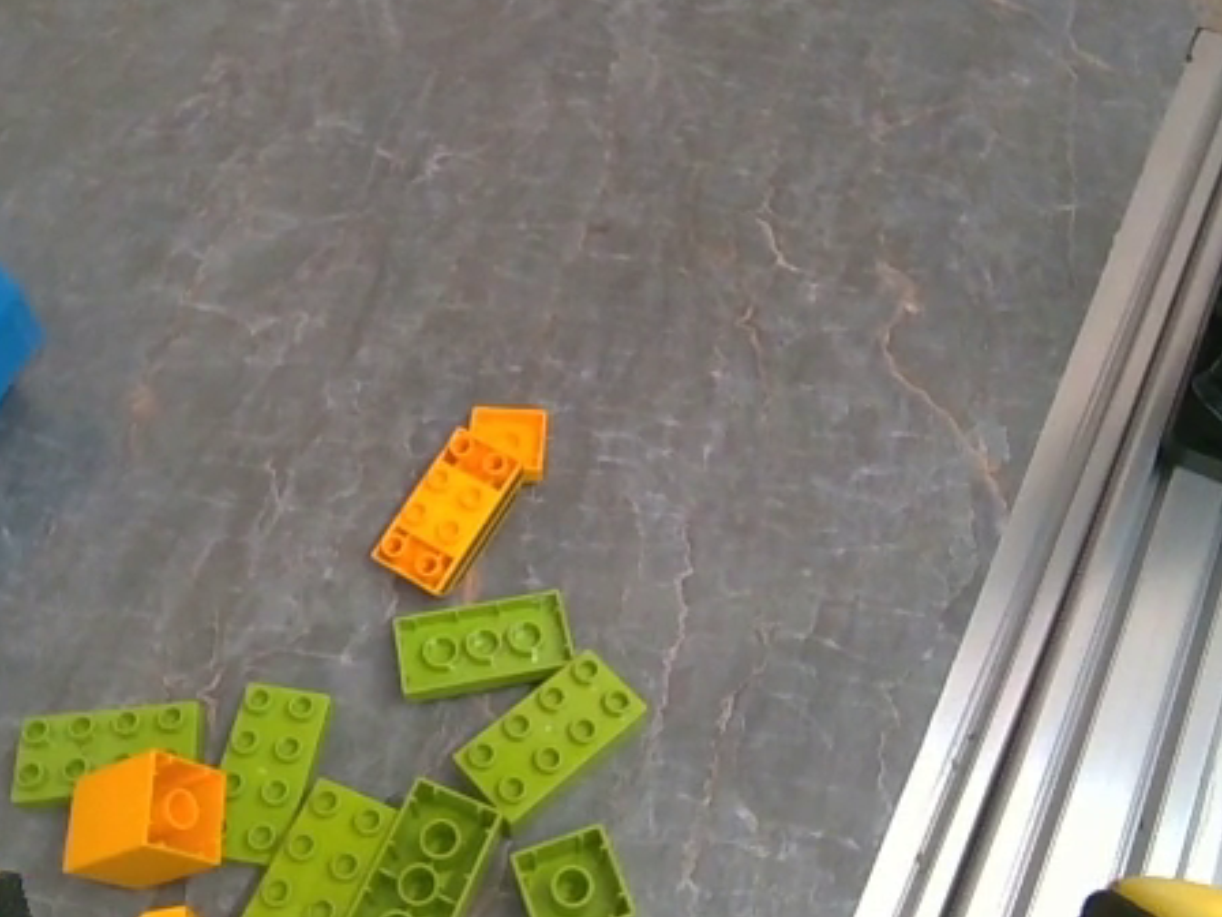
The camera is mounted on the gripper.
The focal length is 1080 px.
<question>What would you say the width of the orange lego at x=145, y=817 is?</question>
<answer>4.8 cm</answer>
